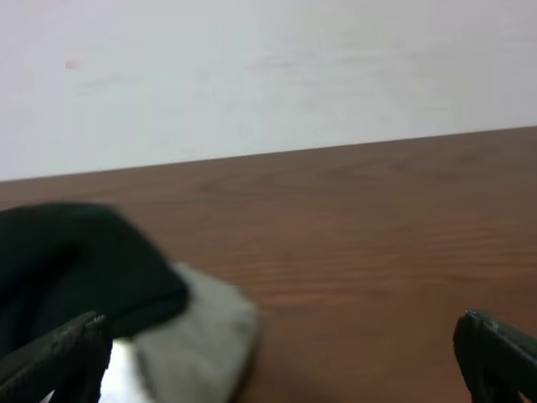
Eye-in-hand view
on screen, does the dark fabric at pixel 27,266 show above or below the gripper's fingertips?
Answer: above
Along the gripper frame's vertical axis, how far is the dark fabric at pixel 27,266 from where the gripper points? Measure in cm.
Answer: 4.2 down
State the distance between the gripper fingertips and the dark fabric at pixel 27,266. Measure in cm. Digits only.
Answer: 16.2
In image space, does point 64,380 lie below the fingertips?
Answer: yes
